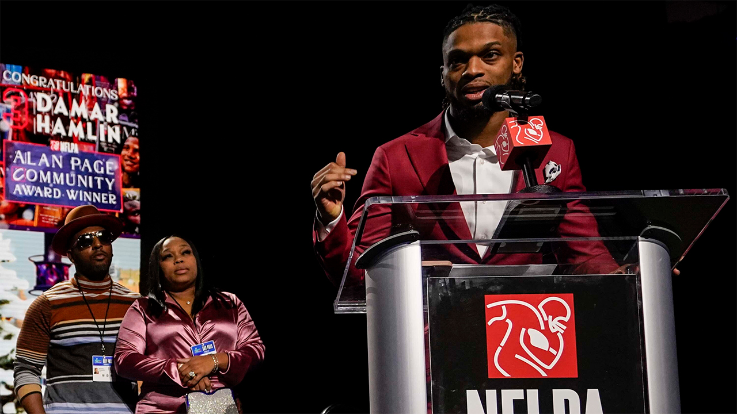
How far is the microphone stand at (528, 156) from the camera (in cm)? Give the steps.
Endpoints: (532, 116), (528, 253)
Real size ≈ 34.8 cm
Apparent size = √((532 − 528)² + (253 − 116)²) = 137 px
Focal length ≈ 1900 px
Distance from the camera = focal length × real size / apparent size = 1900 × 34.8 / 137 = 482.6 cm
